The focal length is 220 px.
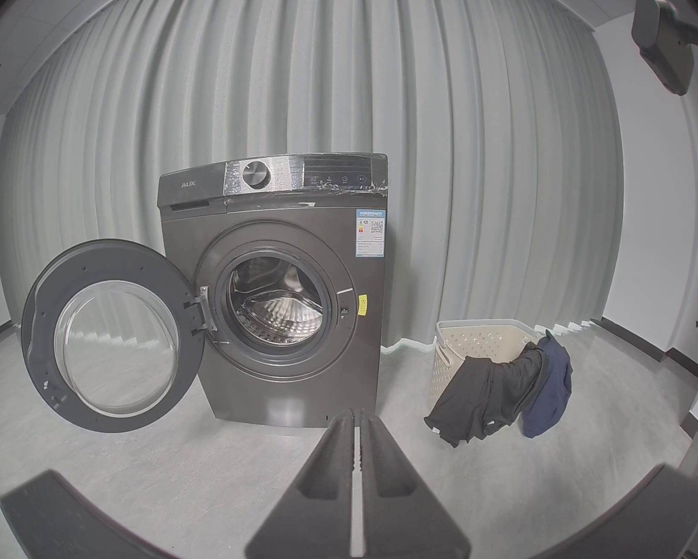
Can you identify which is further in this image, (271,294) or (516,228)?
(516,228)

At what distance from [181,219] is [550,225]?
1801 millimetres

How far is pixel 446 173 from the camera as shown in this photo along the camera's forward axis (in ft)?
3.185

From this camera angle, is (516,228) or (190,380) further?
(516,228)

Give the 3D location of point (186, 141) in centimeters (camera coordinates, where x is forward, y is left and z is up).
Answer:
(85.3, 79.9, 69.4)

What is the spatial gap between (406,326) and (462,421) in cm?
76.1

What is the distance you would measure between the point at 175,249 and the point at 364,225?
1.664 feet

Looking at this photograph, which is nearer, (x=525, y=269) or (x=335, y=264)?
(x=335, y=264)

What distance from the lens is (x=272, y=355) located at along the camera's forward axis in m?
0.602

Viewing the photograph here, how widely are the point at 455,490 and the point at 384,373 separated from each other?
2.003 feet

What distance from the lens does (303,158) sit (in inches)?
18.38

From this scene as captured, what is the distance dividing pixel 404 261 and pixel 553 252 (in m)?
1.026

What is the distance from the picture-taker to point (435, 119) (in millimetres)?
922

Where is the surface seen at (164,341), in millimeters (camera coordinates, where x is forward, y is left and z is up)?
(437, 454, -144)

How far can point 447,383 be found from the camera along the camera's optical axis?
1.997ft

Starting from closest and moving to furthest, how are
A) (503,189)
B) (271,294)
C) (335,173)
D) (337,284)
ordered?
(335,173)
(337,284)
(271,294)
(503,189)

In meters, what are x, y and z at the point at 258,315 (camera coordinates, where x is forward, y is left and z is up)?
(0.861, 0.371, -0.144)

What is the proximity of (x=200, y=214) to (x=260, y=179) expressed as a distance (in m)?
0.186

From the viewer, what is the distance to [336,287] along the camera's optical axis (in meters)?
0.553

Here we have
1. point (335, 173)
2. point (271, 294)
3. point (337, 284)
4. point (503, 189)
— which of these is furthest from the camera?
point (503, 189)

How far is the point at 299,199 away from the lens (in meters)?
0.484

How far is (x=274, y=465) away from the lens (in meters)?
0.537

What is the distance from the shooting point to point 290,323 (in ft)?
2.819
